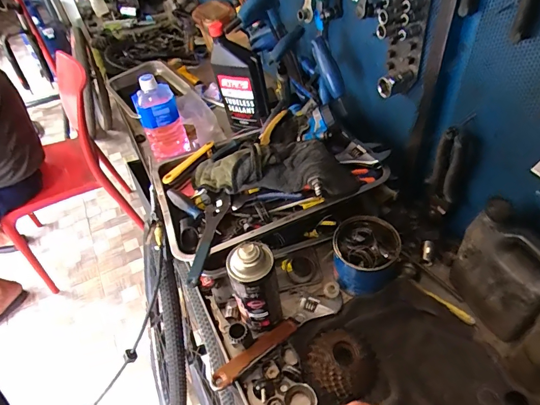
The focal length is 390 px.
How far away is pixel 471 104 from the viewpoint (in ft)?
1.757

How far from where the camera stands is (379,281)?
2.169 ft

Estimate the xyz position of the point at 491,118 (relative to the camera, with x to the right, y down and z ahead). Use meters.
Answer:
(0.291, -0.110, 0.517)

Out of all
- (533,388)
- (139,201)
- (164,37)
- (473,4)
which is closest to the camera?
(473,4)

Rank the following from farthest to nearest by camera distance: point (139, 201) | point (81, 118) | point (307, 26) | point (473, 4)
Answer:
point (139, 201) → point (81, 118) → point (307, 26) → point (473, 4)

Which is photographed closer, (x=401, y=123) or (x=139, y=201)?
(x=401, y=123)

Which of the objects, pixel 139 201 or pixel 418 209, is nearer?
pixel 418 209

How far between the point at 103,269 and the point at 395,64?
1.590m

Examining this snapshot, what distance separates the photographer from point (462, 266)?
0.576 m

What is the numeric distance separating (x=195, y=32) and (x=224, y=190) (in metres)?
0.820

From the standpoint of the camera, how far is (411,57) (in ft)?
1.927

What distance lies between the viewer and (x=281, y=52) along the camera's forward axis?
0.762 meters

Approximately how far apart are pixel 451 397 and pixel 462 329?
0.100 metres

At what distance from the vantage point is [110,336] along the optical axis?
5.268 ft

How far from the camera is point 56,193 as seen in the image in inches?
56.79

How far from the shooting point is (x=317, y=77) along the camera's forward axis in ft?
2.647

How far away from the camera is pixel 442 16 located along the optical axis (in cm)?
50.9

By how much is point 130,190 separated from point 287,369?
6.023ft

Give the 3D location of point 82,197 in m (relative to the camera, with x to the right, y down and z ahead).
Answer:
(-0.973, -0.025, 2.040)

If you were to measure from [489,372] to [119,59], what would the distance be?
123.1 centimetres

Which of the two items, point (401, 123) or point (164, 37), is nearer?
point (401, 123)

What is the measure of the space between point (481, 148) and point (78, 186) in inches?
56.31

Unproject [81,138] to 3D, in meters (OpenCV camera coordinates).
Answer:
(-0.842, -0.286, 1.761)
